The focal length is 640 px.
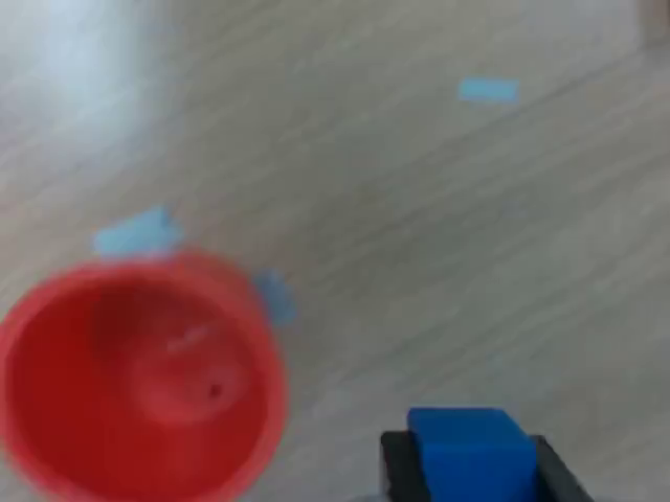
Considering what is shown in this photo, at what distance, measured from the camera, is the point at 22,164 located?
0.26 meters

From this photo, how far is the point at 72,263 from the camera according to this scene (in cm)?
27.2

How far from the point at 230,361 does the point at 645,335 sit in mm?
185

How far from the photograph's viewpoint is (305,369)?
0.29 m

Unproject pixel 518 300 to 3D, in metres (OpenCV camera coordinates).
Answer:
(0.082, 0.021, 0.284)

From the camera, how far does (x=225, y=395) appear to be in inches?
11.04

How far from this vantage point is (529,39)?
0.860 ft

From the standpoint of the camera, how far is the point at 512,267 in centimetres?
28.1

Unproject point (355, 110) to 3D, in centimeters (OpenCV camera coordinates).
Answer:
(0.9, -5.9, 26.5)

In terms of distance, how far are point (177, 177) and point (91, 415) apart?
10.1cm

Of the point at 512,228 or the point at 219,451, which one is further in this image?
the point at 512,228

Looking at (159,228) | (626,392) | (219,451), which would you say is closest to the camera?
(219,451)

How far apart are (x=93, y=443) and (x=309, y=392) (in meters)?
0.09

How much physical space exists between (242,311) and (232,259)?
70 millimetres

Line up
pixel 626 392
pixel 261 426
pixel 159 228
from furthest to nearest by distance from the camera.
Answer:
pixel 626 392 → pixel 159 228 → pixel 261 426

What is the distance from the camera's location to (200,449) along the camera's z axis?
10.16 inches

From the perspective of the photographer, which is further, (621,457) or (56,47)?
(621,457)

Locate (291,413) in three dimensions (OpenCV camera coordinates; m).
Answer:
(-0.019, 0.073, 0.290)

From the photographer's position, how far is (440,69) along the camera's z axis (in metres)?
0.26

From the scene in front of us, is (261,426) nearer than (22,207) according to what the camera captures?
Yes

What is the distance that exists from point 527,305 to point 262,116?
0.14 metres

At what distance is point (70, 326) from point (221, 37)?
13.0cm

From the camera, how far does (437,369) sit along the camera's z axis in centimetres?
28.9
